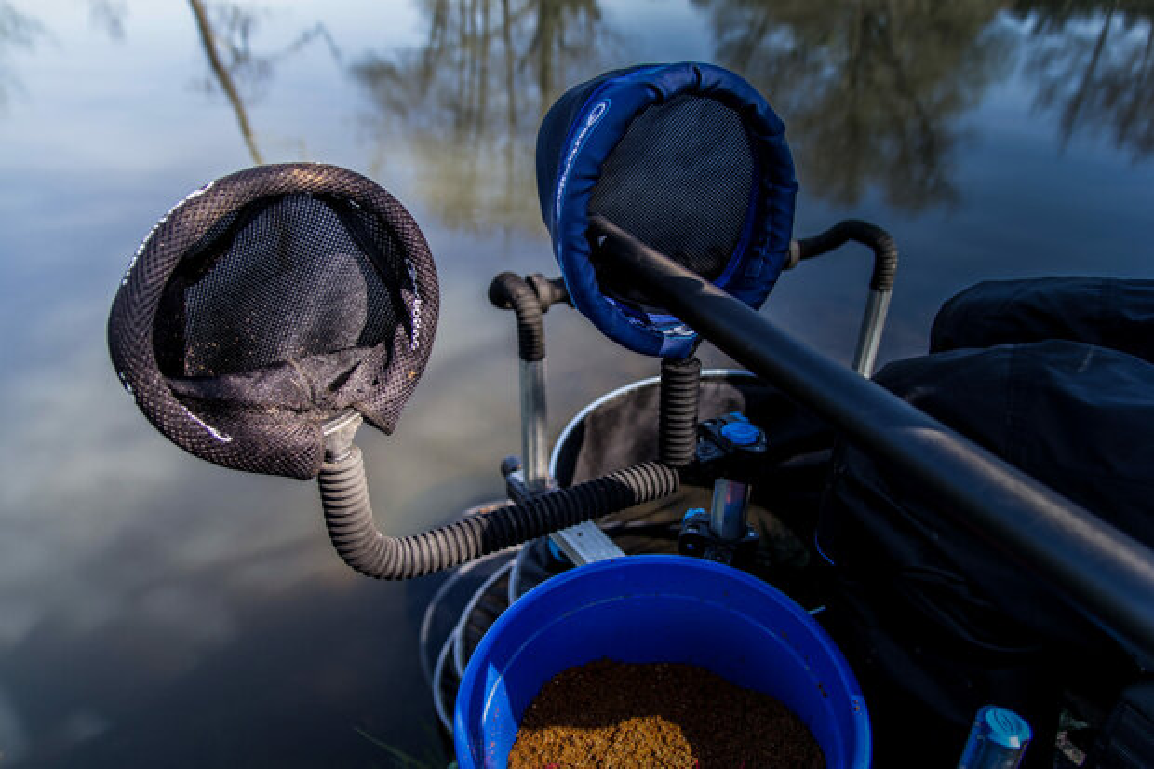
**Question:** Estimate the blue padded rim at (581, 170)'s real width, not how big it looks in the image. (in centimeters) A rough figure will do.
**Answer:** I'd estimate 17 centimeters.

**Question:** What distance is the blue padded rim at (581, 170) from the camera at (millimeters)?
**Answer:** About 451 millimeters.

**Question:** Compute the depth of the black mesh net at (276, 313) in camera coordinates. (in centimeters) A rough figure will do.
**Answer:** It's 41 centimeters away.

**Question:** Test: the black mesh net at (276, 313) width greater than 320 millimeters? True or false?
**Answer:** False

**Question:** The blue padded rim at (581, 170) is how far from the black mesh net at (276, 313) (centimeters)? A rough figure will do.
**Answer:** roughly 18 centimeters

